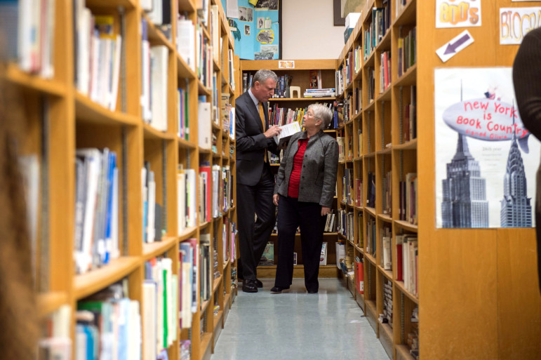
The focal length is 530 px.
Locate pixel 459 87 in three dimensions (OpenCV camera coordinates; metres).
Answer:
(0.82, -0.40, 2.29)

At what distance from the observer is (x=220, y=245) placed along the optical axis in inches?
140

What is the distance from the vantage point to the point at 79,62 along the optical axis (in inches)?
44.7

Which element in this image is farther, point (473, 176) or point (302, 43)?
point (302, 43)

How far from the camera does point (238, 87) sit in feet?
18.2

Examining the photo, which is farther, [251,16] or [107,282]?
[251,16]

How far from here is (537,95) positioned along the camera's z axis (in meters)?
1.68

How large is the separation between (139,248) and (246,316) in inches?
98.6

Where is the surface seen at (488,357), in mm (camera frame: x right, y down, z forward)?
(930, 756, 2248)

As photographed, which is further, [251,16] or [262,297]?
[251,16]

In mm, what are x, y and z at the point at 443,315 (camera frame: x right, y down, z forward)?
(752, 590, 2299)

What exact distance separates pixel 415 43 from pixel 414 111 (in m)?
0.33

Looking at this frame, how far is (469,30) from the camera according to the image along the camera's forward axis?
2.28m

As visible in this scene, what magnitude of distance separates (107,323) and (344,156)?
168 inches

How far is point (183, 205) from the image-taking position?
2250 millimetres

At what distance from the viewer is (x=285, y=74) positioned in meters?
5.96

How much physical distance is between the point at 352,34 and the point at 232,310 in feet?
8.15

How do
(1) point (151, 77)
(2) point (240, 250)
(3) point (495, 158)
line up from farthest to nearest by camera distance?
(2) point (240, 250)
(3) point (495, 158)
(1) point (151, 77)

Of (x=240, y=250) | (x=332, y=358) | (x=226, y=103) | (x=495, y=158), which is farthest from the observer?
(x=240, y=250)

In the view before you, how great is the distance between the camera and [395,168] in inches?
114

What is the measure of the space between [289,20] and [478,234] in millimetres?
4766

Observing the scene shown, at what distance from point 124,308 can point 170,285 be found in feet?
1.78

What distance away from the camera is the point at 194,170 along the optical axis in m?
2.46
